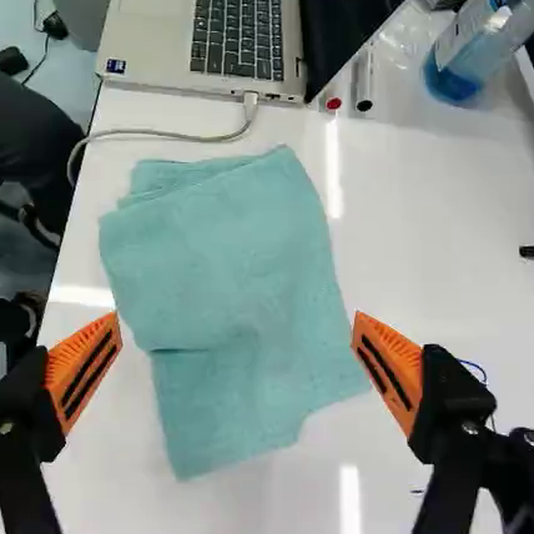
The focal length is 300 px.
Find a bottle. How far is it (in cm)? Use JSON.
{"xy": [488, 19], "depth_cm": 28.6}
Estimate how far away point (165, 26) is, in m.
0.33
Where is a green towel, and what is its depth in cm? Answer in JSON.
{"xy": [227, 305], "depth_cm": 21.9}
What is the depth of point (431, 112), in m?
0.35
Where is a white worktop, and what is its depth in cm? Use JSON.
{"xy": [444, 256], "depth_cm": 29.4}
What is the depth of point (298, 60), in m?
0.34
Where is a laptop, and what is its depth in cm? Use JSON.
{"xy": [220, 10], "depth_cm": 35.0}
